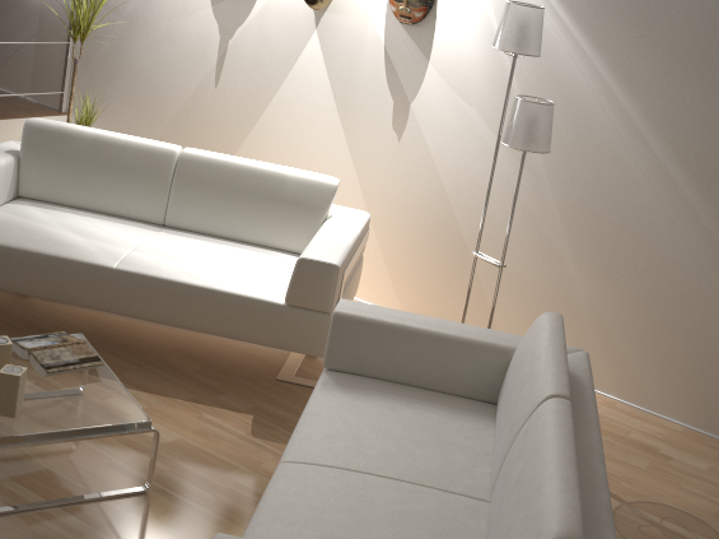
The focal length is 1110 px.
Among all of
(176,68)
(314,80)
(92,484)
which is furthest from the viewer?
(176,68)

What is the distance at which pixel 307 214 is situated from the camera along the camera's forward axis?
4.95 meters

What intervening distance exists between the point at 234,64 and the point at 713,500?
10.6 ft

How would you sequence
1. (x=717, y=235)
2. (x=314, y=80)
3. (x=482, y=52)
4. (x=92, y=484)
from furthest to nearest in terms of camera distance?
(x=314, y=80), (x=482, y=52), (x=717, y=235), (x=92, y=484)

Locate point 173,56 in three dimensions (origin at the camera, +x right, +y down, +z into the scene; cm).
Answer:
(-103, -118, 614)

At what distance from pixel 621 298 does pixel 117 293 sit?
216 centimetres

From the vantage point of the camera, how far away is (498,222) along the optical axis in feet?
17.1

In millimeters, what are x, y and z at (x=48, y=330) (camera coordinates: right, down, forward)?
(-1286, 244, 4757)

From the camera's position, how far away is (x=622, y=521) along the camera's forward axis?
13.2 ft

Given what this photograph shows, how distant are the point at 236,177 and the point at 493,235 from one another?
1.23 meters

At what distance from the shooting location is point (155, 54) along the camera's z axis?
6.21 meters

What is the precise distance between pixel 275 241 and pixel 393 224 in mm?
782

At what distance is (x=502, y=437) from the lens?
130 inches

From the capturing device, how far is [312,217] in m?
4.95

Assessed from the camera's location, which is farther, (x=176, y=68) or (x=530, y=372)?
(x=176, y=68)

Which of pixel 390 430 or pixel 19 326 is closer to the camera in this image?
pixel 390 430

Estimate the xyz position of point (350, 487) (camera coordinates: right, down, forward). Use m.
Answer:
(-0.02, 0.58, 3.10)

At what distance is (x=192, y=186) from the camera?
500 centimetres

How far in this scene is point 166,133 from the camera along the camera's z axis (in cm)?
626

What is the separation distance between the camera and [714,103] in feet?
15.0

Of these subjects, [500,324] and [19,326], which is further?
[500,324]

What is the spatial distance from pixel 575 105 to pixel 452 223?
86 centimetres

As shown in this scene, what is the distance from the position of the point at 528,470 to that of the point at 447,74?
2.84 meters
